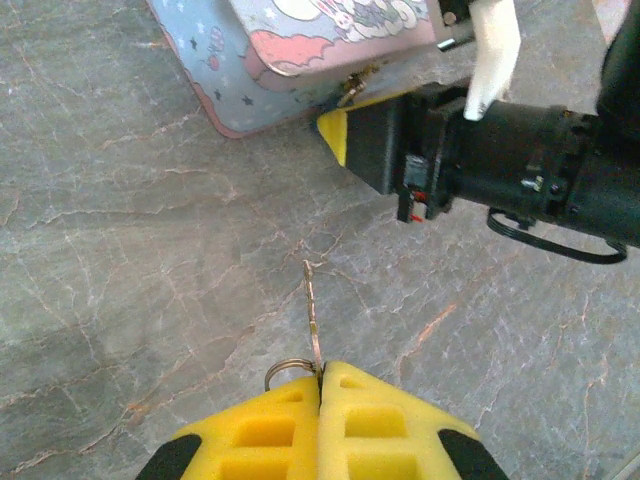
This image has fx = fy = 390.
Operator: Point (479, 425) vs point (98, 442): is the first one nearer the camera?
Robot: No
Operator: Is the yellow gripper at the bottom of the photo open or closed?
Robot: The yellow gripper is closed.
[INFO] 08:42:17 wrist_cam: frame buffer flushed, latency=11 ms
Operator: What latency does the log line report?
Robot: 11 ms
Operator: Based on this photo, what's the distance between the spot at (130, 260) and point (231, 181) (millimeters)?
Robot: 75
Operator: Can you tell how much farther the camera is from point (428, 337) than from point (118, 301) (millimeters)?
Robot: 101
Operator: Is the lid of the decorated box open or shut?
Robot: The lid of the decorated box looks shut.
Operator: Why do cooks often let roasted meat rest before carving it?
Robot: Resting helps the meat hold on to its juices when it is cut.
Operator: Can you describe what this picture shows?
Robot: A yellow gripper holds a small metal key on a ring above a grey, marble-patterned surface, while a second, black robot arm reaches to a pastel box with a cartoon design.
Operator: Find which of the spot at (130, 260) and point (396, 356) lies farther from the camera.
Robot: point (396, 356)
